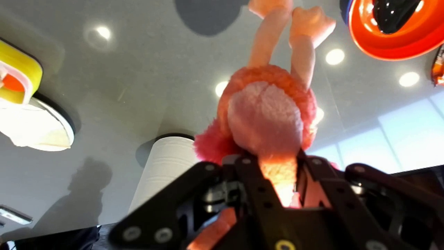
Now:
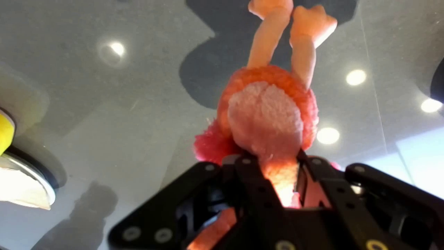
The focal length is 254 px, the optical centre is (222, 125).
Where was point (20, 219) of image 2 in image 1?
[37, 172]
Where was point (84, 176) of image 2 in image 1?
[98, 116]
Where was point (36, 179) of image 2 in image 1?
[59, 120]
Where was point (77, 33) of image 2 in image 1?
out of view
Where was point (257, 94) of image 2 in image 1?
moved
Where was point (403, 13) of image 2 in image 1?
out of view
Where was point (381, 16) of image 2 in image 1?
out of view
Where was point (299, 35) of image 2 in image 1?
moved
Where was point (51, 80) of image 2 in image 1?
[74, 25]
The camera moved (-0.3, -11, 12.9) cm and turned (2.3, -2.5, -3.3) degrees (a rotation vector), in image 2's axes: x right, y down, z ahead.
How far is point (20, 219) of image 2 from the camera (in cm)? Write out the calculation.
Match in image 1: (37, 172)
Lens distortion: small
With the camera's turn undone = (37, 172) rotated by (-2.3, 2.5, 3.3) degrees = (50, 171)
Parallax in y = 171 − 219 = -48 px
Pixels from centre = 171 − 125 = 46 px
Depth = (focal length × move down − pixels from centre × move ahead) ÷ parallax = (254 × (-11) − 46 × 12.9) ÷ (-48) = (-2794 − 593.4) ÷ (-48) = -3387.4 ÷ (-48) = 70.6 cm
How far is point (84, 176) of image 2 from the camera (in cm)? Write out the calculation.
Match in image 1: (98, 116)
Lens distortion: small
With the camera's turn undone = (98, 116) rotated by (-2.3, 2.5, 3.3) degrees = (112, 120)
Parallax in y = 120 − 176 = -56 px
Pixels from centre = 120 − 125 = -5 px
Depth = (focal length × move down − pixels from centre × move ahead) ÷ parallax = (254 × (-11) − (-5) × 12.9) ÷ (-56) = (-2794 − (-64.5)) ÷ (-56) = -2729.5 ÷ (-56) = 48.7 cm
